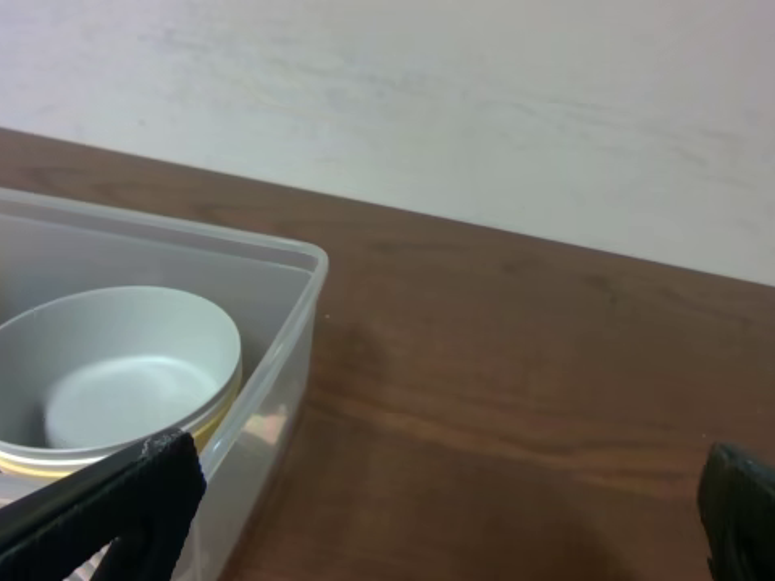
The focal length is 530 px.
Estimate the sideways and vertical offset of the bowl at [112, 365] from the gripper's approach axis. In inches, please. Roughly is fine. Left: 7 inches / down: 4 inches.
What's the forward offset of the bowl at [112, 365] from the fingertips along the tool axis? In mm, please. Roughly 177 millimetres.
